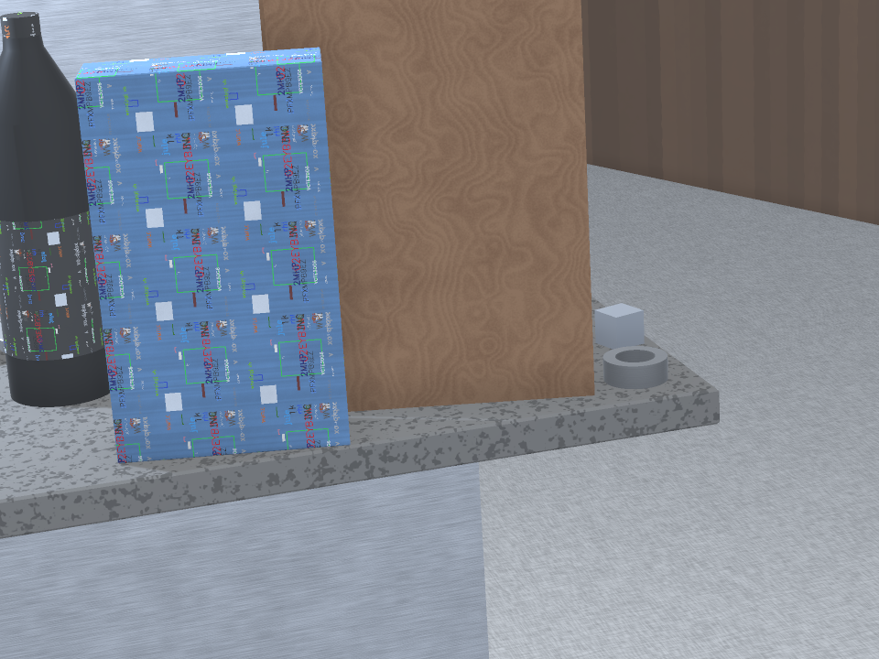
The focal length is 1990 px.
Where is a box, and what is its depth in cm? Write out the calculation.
Pixel: (215, 253)
Edge pixels: (197, 56), (227, 454)
Size in pixels = √((227 - 197)² + (454 - 56)²) = 399 px
Actual size ≈ 29.5 cm
Distance = focal length × actual size / size in pixels = 1990 × 29.5 / 399 = 147.1 cm
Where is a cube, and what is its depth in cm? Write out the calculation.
Pixel: (619, 326)
Edge pixels: (618, 304), (620, 347)
Size in pixels = √((620 - 618)² + (347 - 304)²) = 43 px
Actual size ≈ 3.8 cm
Distance = focal length × actual size / size in pixels = 1990 × 3.8 / 43 = 175.9 cm
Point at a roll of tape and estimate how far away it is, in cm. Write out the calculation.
Pixel: (635, 367)
Edge pixels: (603, 367), (667, 367)
Size in pixels = 667 - 603 = 64 px
Actual size ≈ 5.0 cm
Distance = focal length × actual size / size in pixels = 1990 × 5.0 / 64 = 155.5 cm
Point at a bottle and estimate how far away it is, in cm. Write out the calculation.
Pixel: (45, 231)
Edge pixels: (16, 13), (60, 405)
Size in pixels = √((60 - 16)² + (405 - 13)²) = 394 px
Actual size ≈ 31.4 cm
Distance = focal length × actual size / size in pixels = 1990 × 31.4 / 394 = 158.6 cm
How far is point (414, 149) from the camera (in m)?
1.499
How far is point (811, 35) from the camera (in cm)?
559.8
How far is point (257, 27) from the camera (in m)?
2.113
